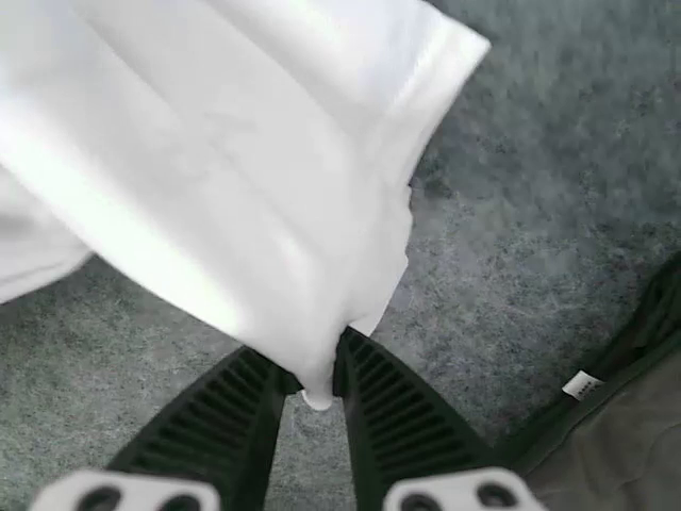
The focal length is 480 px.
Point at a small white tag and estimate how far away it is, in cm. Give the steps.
Pixel: (580, 386)
Edges: (571, 396), (592, 375)
Size in pixels = sqrt((592 - 571)^2 + (396 - 375)^2) = 30 px
Actual size ≈ 1.3 cm
Distance = focal length * actual size / size in pixels = 480 * 1.3 / 30 = 20.8 cm
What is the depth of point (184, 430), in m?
0.088
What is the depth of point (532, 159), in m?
0.194
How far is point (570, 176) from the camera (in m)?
0.197
